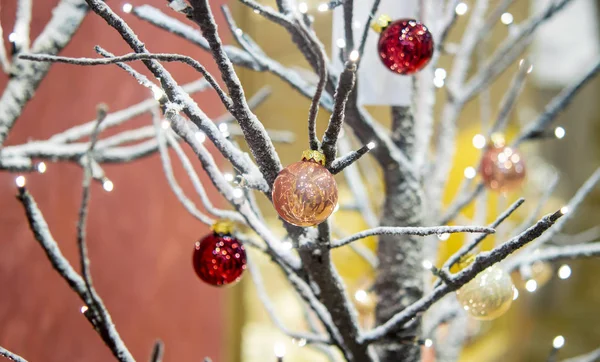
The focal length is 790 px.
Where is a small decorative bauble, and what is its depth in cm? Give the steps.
Position in the image: (305, 191)
Edge pixels: (296, 225), (316, 151)
Span in pixels = √((316 − 296)² + (225 − 151)²) = 77 px
Actual span ≈ 4.7 cm
Depth = focal length × actual span ÷ span in pixels = 790 × 4.7 ÷ 77 = 48.2 cm
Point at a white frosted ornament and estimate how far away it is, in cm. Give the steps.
Position in the image: (487, 294)
Edge pixels: (464, 309), (510, 278)
Span in pixels = √((510 − 464)² + (309 − 278)²) = 55 px
Actual span ≈ 4.2 cm
Depth = focal length × actual span ÷ span in pixels = 790 × 4.2 ÷ 55 = 60.3 cm
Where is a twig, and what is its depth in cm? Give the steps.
Position in the image: (133, 58)
Edge pixels: (19, 56), (215, 80)
Span in pixels = √((215 − 19)² + (80 − 56)²) = 197 px
Actual span ≈ 10.9 cm
Depth = focal length × actual span ÷ span in pixels = 790 × 10.9 ÷ 197 = 43.7 cm
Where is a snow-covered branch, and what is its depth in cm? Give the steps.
Position in the image: (412, 232)
Edge pixels: (332, 242), (492, 228)
Span in pixels = √((492 − 332)² + (242 − 228)²) = 161 px
Actual span ≈ 9.8 cm
Depth = focal length × actual span ÷ span in pixels = 790 × 9.8 ÷ 161 = 48.1 cm
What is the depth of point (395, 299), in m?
0.699
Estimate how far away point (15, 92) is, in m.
0.675
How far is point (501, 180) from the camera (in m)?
0.815
